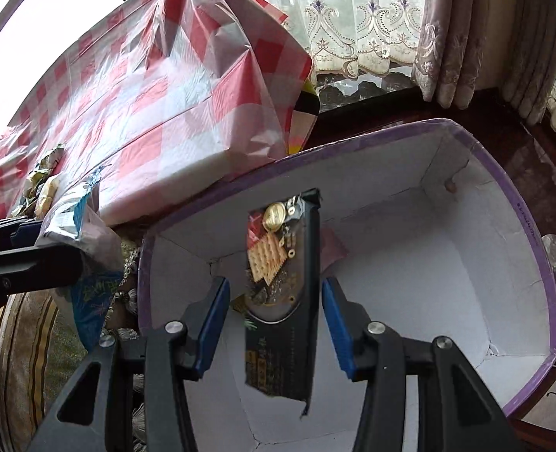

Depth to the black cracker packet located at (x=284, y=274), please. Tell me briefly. Estimated at 0.108 metres.
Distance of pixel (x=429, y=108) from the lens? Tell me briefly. 0.839 metres, roughly.
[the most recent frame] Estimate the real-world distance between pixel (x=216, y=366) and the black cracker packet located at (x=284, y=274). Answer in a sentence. I get 0.172 metres.
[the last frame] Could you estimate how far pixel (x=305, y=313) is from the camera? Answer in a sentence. I'd say 0.101 metres.
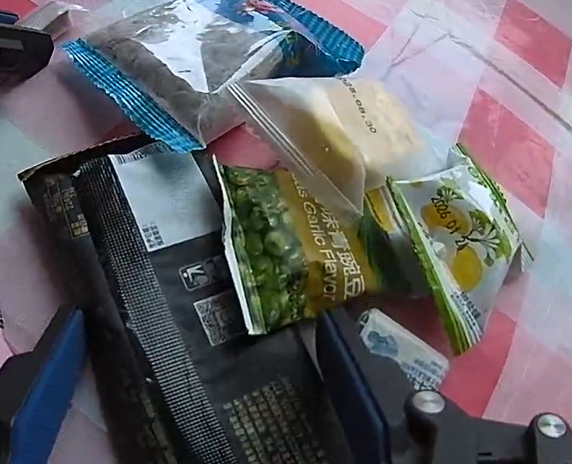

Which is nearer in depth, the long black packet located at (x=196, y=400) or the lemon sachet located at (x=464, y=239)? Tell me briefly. The long black packet, it seems.
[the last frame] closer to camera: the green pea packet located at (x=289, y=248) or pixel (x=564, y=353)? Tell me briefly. The green pea packet located at (x=289, y=248), I think.
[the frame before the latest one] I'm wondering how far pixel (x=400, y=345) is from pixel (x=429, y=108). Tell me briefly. Estimated: 1.169 metres.
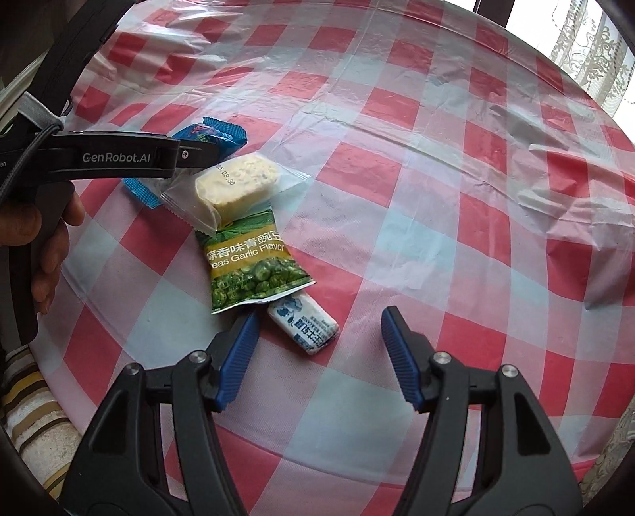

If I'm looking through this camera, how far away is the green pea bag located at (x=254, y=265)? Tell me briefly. 0.118 metres.
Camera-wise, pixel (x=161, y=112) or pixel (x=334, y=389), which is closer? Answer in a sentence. Pixel (x=334, y=389) is closer.
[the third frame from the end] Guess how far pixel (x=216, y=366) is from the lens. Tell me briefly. 0.209 metres from the camera.
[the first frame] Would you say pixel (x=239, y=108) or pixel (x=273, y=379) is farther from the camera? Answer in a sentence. Pixel (x=239, y=108) is farther.
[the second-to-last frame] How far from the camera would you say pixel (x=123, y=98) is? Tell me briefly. Looks like 0.137 metres.
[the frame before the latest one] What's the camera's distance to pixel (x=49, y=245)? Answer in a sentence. The depth is 0.128 metres.
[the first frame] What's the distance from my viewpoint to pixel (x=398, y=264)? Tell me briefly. Looks like 0.232 metres.
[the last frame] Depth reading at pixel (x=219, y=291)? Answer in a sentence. That's 0.110 metres.
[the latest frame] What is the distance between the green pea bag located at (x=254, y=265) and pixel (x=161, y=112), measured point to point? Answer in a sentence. My estimate is 0.256 metres.
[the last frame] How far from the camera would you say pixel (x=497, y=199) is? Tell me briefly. Looks like 0.182 metres.
